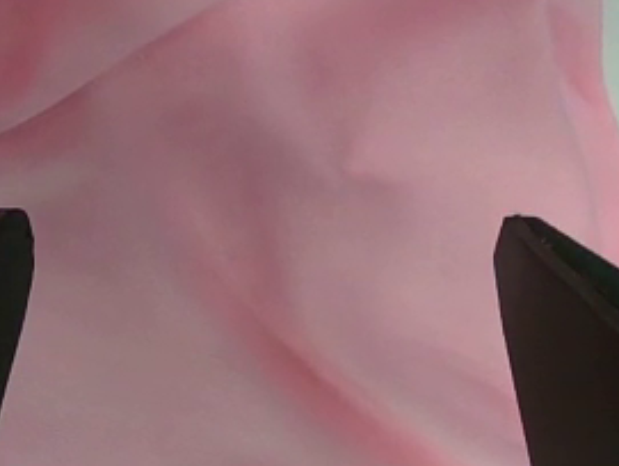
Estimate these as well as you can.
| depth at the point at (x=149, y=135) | 18.8 cm |
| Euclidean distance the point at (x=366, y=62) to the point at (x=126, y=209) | 6.3 cm |
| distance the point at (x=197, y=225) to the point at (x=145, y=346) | 3.0 cm |
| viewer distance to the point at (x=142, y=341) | 20.5 cm |
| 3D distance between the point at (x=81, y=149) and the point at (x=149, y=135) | 1.5 cm |
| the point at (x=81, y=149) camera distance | 18.4 cm |
